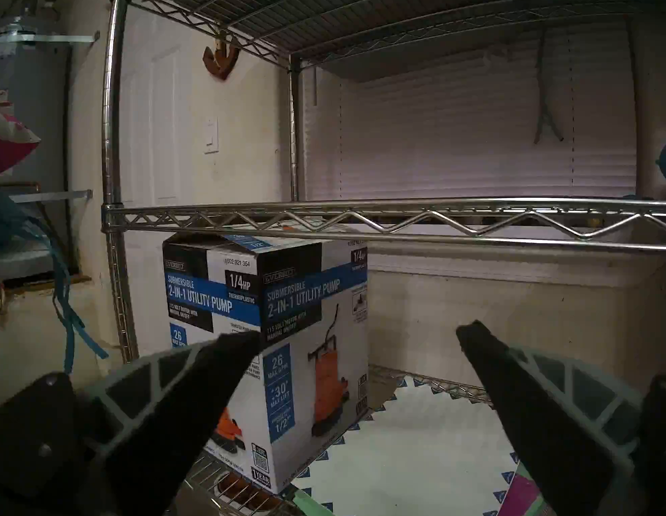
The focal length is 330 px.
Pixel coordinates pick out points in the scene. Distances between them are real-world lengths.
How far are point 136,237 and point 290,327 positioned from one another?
1.404 meters

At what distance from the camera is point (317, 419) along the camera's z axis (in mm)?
470

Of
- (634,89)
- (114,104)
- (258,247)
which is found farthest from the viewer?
(634,89)

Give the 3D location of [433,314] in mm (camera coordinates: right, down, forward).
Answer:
(236, 134, 760)

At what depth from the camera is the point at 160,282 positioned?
4.682ft

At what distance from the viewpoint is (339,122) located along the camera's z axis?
899mm

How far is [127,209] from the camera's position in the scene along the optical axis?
446 mm

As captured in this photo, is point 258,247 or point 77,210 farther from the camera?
point 77,210

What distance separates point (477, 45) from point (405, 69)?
184mm

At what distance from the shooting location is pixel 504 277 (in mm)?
658

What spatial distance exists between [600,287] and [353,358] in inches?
19.68

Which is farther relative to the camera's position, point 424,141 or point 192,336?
point 424,141

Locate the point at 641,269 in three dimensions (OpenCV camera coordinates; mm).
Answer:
(579, 24, 508)

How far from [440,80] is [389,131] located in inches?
6.81

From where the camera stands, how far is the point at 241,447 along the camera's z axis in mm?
433

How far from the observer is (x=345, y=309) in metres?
0.509

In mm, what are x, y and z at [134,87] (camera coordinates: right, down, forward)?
(-916, -773, 1385)

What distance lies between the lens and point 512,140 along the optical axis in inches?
25.86

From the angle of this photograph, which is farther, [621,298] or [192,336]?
[621,298]

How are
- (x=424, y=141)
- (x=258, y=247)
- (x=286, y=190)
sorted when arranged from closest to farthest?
(x=258, y=247)
(x=424, y=141)
(x=286, y=190)

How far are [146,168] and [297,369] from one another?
1341 millimetres

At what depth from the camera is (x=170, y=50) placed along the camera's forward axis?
3.966 ft

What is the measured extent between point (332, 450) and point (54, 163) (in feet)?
7.299
